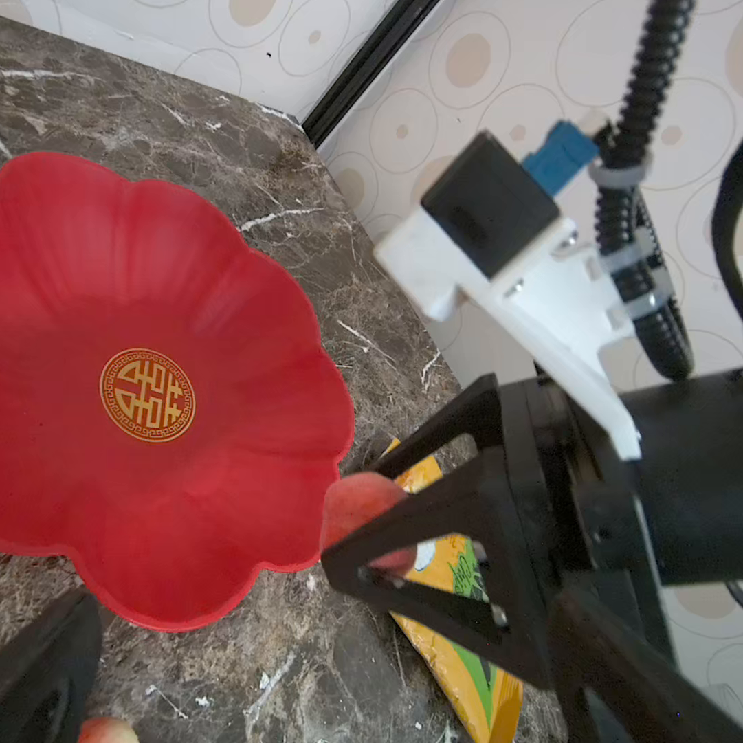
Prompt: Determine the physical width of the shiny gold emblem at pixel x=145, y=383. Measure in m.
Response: 0.060 meters.

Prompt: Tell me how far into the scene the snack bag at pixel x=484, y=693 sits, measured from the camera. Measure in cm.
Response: 32.7 centimeters.

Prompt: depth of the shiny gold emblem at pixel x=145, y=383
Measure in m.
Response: 0.286 meters.

